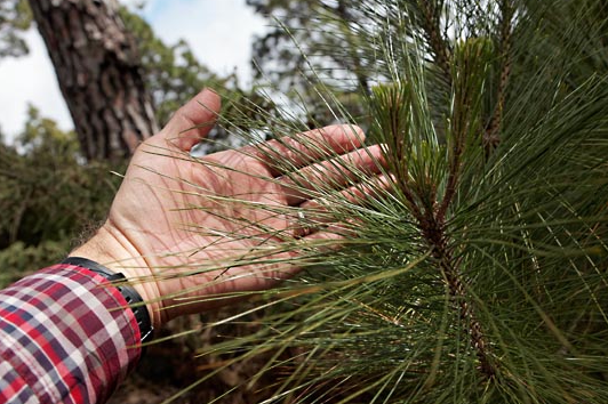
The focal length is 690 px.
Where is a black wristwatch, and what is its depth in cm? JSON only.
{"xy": [124, 291], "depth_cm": 41.8}
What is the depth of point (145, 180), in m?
0.456
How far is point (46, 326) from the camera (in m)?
0.381
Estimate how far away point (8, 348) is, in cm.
36.8
